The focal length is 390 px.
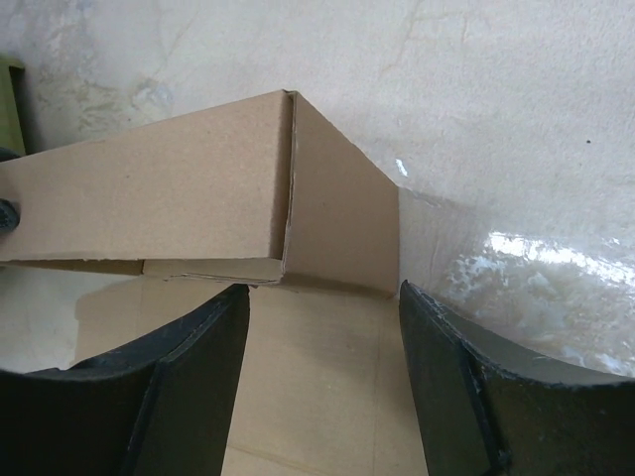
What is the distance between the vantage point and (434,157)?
0.585 ft

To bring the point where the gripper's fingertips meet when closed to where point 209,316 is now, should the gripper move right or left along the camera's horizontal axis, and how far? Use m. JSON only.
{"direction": "left", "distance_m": 0.030}

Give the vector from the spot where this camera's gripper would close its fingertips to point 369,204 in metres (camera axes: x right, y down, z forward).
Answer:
(0.018, -0.033, -0.001)

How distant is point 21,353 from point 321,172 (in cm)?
34.8

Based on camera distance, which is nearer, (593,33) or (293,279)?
(293,279)

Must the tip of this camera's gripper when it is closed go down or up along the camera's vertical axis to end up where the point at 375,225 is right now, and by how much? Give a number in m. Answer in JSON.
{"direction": "up", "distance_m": 0.025}

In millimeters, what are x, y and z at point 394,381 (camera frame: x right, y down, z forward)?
(31, 62, 175)

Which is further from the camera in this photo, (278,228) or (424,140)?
(424,140)

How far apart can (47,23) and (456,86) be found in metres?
0.407

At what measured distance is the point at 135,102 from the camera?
291 mm

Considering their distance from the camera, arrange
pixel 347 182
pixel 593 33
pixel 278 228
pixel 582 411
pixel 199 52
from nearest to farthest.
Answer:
pixel 582 411, pixel 278 228, pixel 347 182, pixel 593 33, pixel 199 52

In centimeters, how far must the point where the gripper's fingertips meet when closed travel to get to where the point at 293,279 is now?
4.6

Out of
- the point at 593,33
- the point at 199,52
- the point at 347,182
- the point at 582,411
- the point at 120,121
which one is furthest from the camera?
the point at 120,121

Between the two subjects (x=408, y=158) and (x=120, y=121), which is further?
(x=120, y=121)

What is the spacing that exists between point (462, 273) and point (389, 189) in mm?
48

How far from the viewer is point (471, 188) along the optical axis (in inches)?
6.65

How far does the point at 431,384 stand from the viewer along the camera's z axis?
0.335 ft

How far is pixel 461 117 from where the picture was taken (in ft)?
0.571

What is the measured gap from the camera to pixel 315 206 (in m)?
0.111

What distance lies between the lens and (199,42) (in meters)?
0.264

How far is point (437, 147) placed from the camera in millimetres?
178

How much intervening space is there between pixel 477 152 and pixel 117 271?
231mm

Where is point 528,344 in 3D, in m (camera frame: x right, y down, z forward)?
(0.080, 0.039, 0.152)

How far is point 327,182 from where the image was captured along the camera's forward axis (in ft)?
0.390

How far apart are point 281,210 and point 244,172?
0.017 m

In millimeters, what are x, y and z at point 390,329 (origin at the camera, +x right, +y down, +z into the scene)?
(30, 39, 179)

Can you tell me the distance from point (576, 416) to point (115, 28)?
0.389 metres
